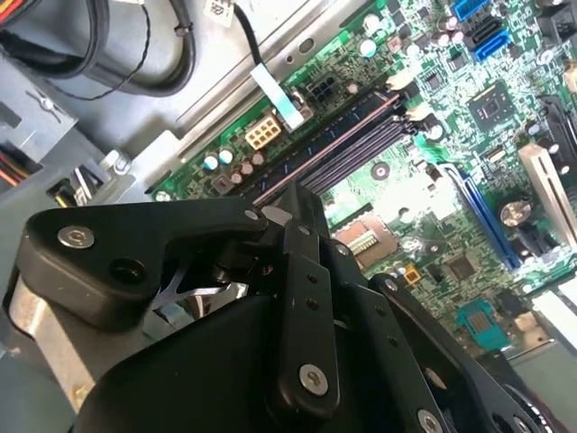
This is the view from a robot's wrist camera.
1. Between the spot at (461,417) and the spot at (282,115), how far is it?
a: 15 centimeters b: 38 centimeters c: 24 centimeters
a
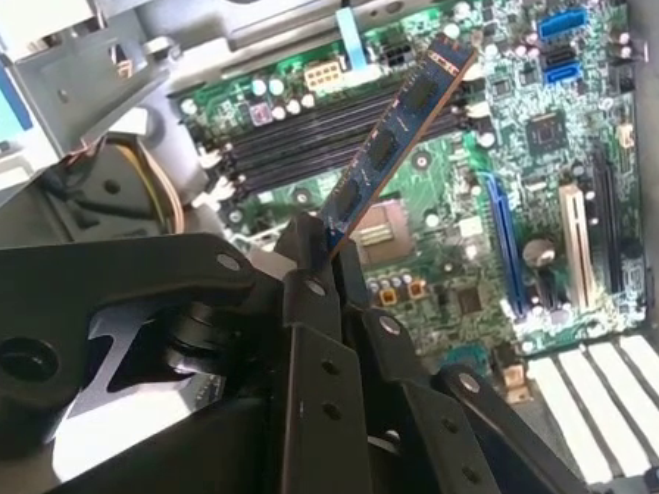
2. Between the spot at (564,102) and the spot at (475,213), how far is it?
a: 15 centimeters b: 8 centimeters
b
